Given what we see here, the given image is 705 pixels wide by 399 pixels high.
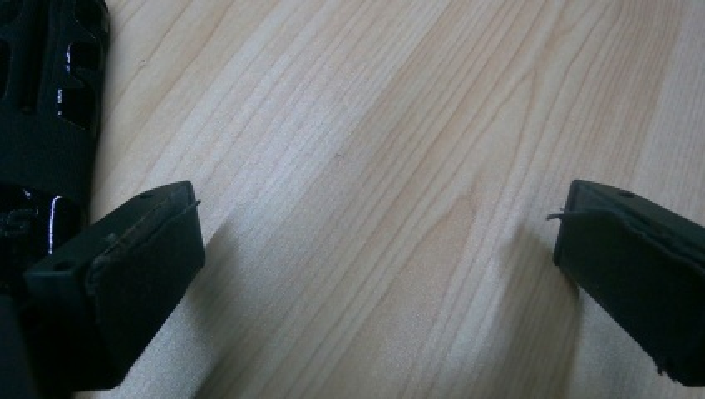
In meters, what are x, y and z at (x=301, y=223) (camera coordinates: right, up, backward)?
(-0.014, -0.006, -0.099)

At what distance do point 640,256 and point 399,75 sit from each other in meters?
0.08

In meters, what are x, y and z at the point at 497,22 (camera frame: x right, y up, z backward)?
(0.052, 0.063, -0.128)

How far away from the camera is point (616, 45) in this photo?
12.5 cm

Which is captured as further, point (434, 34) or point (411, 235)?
point (434, 34)

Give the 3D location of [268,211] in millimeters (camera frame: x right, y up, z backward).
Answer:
(-23, -3, -100)

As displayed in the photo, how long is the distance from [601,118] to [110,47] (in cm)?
16.4

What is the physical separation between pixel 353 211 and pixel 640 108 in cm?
9.8

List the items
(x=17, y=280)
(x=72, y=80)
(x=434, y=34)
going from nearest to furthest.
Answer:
(x=17, y=280), (x=72, y=80), (x=434, y=34)

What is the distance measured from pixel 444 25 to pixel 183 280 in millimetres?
116

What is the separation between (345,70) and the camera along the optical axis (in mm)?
119

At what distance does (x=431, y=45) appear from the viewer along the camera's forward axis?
0.405 ft

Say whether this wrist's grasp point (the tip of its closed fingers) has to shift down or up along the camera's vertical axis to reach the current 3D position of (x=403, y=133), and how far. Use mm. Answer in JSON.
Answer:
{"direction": "up", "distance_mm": 22}

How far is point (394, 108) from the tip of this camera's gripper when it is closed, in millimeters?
31

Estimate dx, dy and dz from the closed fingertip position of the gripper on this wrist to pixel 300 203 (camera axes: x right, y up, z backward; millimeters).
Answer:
(-24, 1, 11)

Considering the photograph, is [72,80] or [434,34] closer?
[72,80]

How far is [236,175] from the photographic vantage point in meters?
0.10

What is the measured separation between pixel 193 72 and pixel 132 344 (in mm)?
90

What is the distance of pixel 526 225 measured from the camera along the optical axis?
0.324ft

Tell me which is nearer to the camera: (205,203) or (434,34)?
(205,203)

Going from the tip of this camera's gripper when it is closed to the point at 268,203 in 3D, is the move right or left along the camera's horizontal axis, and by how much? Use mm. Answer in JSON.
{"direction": "left", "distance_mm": 33}

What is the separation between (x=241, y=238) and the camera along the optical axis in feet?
0.32

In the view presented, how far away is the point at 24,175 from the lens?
0.297 ft

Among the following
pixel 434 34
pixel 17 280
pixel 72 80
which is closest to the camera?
pixel 17 280

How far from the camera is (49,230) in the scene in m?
0.09

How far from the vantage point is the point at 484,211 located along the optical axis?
3.94 inches

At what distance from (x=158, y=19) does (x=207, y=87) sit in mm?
38
